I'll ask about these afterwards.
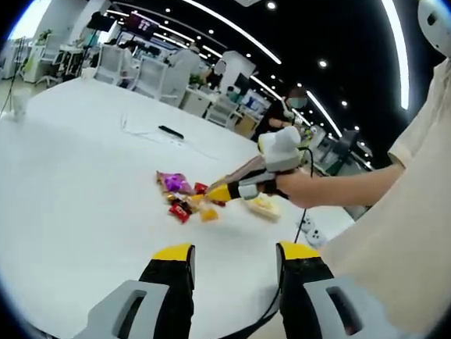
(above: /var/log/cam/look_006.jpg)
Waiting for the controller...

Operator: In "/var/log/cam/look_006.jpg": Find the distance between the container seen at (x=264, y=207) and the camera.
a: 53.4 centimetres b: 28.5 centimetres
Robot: a: 53.4 centimetres
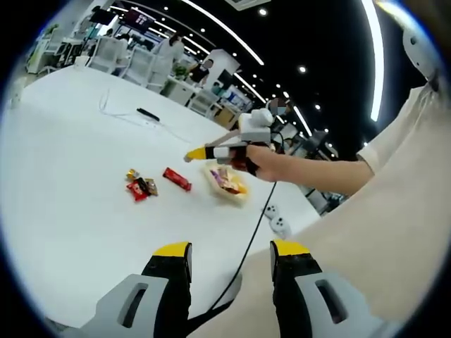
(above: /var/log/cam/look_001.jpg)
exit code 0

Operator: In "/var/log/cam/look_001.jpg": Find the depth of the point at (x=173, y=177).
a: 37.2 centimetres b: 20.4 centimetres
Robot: a: 37.2 centimetres
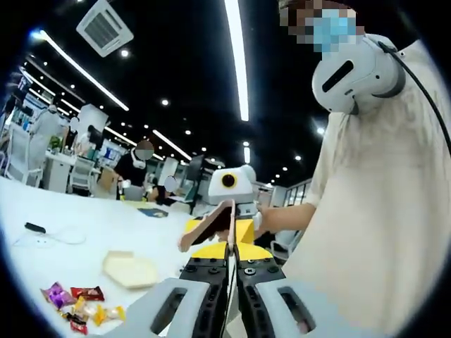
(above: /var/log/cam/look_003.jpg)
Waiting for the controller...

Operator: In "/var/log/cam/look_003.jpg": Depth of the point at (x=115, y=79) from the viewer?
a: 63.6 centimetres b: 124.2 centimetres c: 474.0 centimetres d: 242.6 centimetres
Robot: d: 242.6 centimetres
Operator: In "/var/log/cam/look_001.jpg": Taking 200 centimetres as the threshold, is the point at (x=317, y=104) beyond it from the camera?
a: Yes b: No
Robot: a: Yes
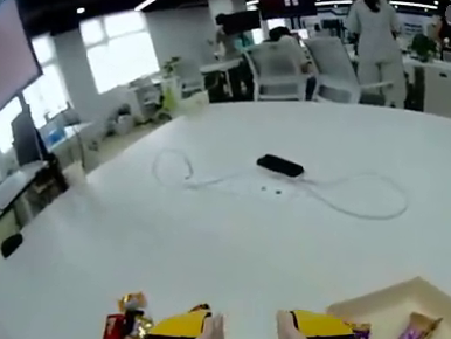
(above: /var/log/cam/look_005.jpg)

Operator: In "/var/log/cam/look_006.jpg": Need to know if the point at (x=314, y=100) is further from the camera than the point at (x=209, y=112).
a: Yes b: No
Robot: a: Yes
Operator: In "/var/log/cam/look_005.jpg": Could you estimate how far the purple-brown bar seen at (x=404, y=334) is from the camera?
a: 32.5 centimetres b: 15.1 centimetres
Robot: b: 15.1 centimetres
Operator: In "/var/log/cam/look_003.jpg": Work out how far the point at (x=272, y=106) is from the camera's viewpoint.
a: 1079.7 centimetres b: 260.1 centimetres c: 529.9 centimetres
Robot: b: 260.1 centimetres
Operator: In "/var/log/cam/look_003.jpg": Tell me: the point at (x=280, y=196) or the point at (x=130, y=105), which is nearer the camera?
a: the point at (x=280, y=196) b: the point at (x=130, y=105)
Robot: b: the point at (x=130, y=105)
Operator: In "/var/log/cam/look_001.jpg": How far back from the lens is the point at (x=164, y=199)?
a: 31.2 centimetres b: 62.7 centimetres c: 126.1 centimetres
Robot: a: 31.2 centimetres
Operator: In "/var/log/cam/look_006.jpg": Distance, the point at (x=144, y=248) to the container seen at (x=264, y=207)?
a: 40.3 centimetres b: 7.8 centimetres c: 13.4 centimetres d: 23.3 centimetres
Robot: a: 40.3 centimetres
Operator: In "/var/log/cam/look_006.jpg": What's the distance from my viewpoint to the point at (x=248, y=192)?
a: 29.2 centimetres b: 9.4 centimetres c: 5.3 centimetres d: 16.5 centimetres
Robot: a: 29.2 centimetres
